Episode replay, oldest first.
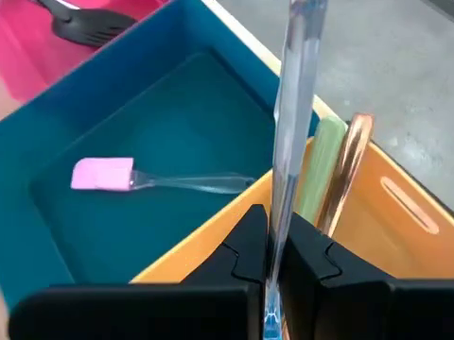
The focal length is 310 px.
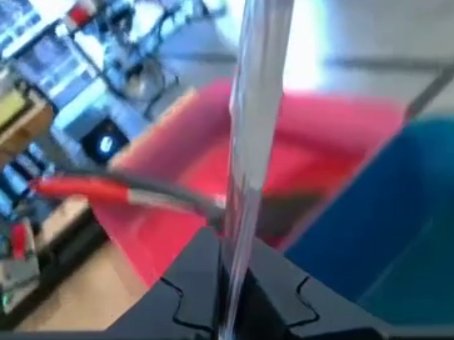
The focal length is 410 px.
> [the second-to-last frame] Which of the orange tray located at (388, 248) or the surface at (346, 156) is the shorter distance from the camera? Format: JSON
{"answer": "surface at (346, 156)"}
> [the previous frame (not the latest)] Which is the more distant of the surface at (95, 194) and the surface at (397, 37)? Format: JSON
{"answer": "surface at (397, 37)"}
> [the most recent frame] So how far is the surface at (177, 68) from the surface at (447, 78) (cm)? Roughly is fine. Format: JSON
{"answer_cm": 250}
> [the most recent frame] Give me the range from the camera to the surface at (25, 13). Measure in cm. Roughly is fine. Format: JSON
{"answer_cm": 345}
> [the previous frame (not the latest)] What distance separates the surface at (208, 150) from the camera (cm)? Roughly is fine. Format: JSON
{"answer_cm": 29}
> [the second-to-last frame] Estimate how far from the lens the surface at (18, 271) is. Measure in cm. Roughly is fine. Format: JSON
{"answer_cm": 24}
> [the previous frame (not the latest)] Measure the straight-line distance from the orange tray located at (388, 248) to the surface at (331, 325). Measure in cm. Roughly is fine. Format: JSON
{"answer_cm": 21}
